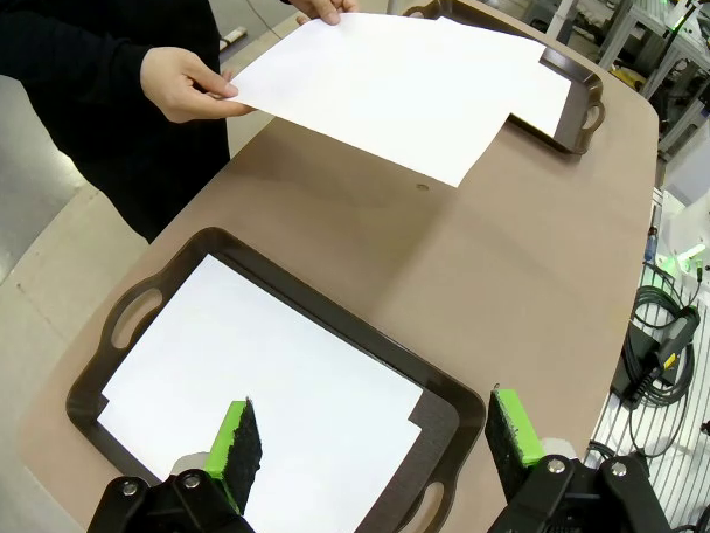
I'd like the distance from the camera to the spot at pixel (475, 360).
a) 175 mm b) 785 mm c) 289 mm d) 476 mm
d
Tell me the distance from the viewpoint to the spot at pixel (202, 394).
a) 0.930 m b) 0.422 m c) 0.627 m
b
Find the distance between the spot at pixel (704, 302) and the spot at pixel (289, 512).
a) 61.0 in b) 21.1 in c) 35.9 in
c
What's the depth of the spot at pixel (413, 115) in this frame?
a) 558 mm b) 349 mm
b
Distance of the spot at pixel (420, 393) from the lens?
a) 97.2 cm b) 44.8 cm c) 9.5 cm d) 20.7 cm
b
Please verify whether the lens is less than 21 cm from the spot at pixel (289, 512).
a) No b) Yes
a
